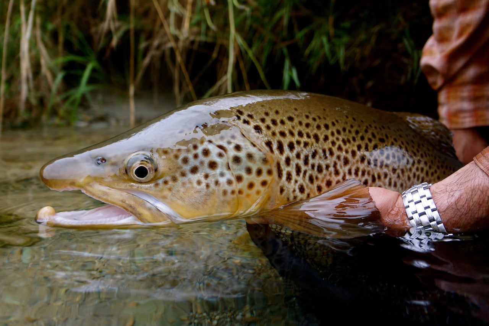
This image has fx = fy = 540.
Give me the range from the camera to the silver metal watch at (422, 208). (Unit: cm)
About 46.9 cm.
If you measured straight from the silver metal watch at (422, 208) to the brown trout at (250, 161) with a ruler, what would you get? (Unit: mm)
They're about 155 mm apart.
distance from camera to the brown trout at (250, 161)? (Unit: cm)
Estimated at 47.9 cm.
